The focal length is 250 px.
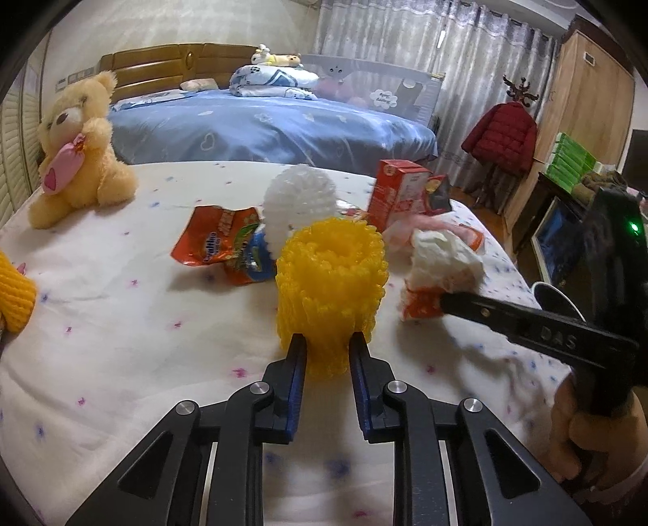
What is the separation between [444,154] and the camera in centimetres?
213.1

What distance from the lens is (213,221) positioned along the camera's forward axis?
0.176 meters

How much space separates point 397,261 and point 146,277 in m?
0.236

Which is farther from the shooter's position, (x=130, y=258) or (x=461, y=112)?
(x=461, y=112)

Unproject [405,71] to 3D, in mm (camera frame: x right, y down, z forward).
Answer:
(606, -1608, 1382)

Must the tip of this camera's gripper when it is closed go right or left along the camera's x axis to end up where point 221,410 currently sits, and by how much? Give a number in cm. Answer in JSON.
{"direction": "left", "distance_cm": 3.4}

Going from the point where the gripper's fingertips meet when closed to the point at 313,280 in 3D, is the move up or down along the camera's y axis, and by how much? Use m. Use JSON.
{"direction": "up", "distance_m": 0.034}

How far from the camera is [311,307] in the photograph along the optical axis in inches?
3.67

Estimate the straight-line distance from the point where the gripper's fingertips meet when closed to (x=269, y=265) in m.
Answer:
0.088

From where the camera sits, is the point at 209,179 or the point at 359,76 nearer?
the point at 209,179

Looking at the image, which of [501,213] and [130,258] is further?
[501,213]

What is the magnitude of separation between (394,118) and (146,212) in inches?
53.28

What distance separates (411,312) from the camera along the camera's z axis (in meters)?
0.177

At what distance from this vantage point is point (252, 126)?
1.443 ft

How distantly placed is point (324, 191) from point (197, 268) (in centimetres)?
12.1

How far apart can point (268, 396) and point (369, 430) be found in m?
0.032

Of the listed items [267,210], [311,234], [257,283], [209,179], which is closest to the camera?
[311,234]

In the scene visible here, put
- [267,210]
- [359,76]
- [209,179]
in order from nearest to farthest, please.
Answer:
1. [267,210]
2. [209,179]
3. [359,76]

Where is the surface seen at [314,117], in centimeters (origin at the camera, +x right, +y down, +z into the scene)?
(-3.5, -43.4, 58.1)

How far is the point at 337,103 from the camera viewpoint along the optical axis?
158.8 cm

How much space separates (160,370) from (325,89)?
242.8cm

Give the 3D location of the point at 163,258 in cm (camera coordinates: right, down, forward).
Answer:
(-14.7, -1.7, 19.0)

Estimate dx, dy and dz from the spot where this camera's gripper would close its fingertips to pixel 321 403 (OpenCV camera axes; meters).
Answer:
(-0.003, 0.039, 0.004)

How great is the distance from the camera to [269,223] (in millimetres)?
167

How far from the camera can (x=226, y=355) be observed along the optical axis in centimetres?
14.4

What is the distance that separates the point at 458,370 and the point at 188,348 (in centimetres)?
19.4

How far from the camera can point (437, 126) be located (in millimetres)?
1974
